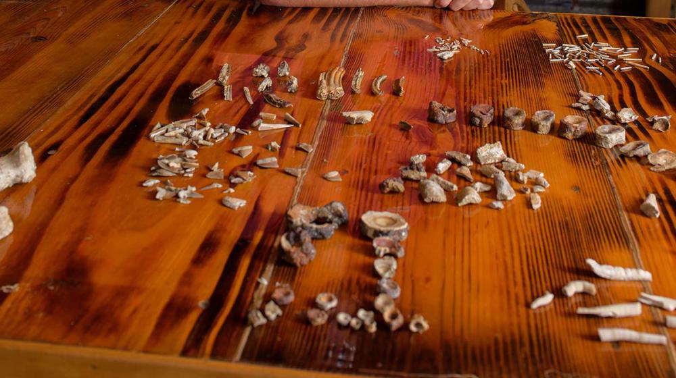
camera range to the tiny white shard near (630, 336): 106 cm
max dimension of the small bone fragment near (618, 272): 8 cm
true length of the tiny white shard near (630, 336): 7 cm
